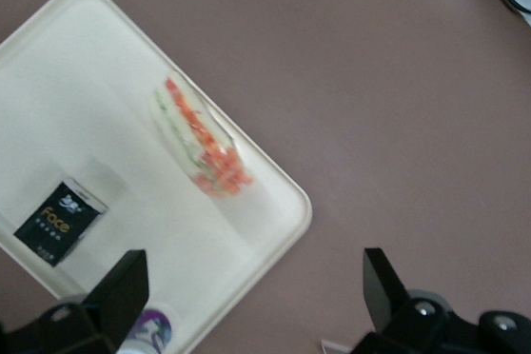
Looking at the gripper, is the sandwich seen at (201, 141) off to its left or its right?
left

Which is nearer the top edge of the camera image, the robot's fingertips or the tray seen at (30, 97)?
the tray seen at (30, 97)

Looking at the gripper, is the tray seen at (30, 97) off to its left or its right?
left

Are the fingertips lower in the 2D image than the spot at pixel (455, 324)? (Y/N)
N

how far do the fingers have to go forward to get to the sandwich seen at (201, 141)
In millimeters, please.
218

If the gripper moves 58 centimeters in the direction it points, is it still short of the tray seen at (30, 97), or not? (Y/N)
N

